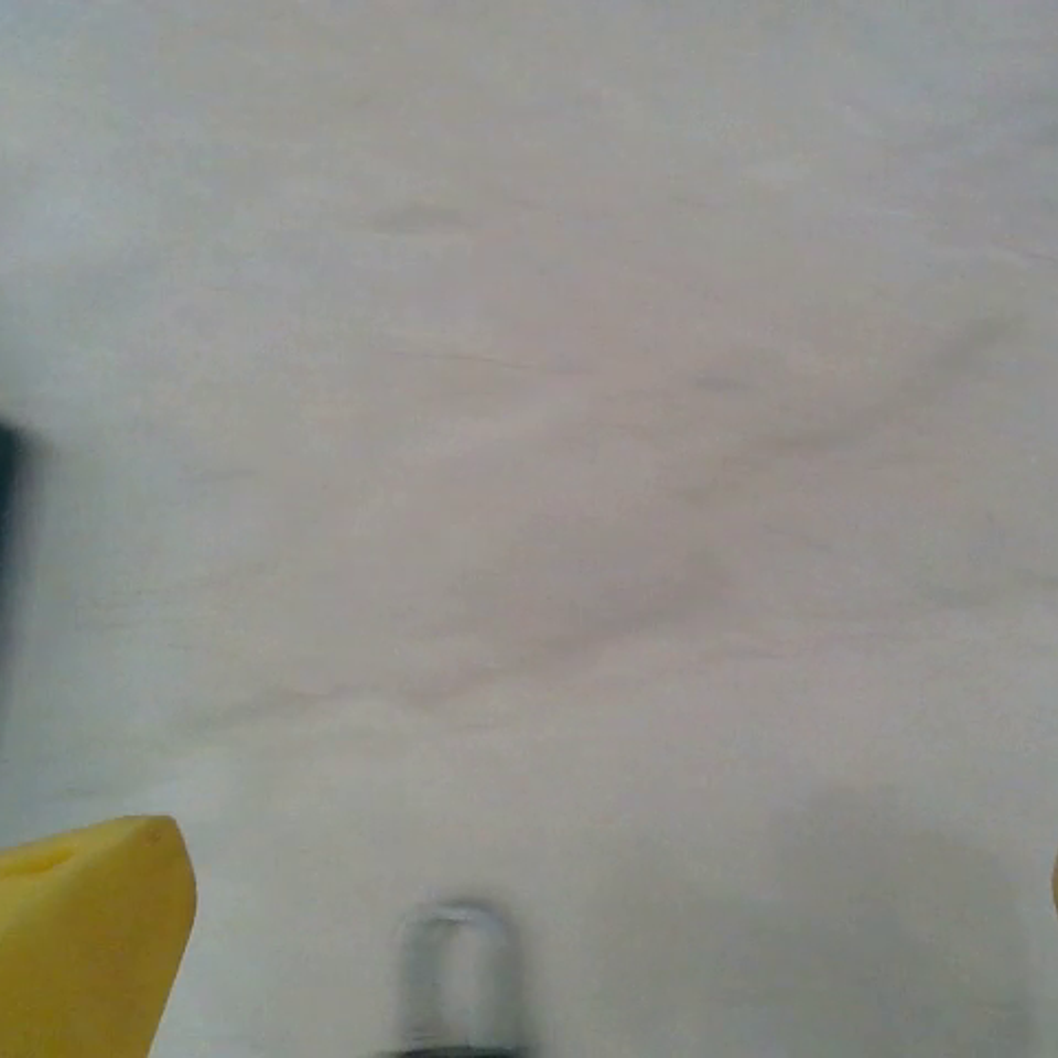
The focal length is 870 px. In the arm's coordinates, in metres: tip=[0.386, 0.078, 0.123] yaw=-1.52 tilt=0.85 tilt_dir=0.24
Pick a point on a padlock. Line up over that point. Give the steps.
Padlock: pixel (448, 915)
Spot straight below the gripper: (724, 864)
Error right in the image ≈ -0.066 m
Error up in the image ≈ -0.012 m
Image right, in the arm's axes = (cos(yaw), sin(yaw)) = (cos(-1.52), sin(-1.52)) = (0.051, -0.999)
Image up, in the arm's axes = (-sin(yaw), cos(yaw)) = (0.999, 0.051)
Move = error right · image right + error up · image up = -0.066 · (0.051, -0.999) + (-0.012) · (0.999, 0.051) = (-0.015, 0.065) m
Target = tip + move = (0.386, 0.078) + (-0.015, 0.065) = (0.371, 0.143) m
Length of the move = √((-0.015)² + 0.065²) = 0.067 m
Already lined up (within 0.02 m)? 0.067 ≥ 0.02, so no
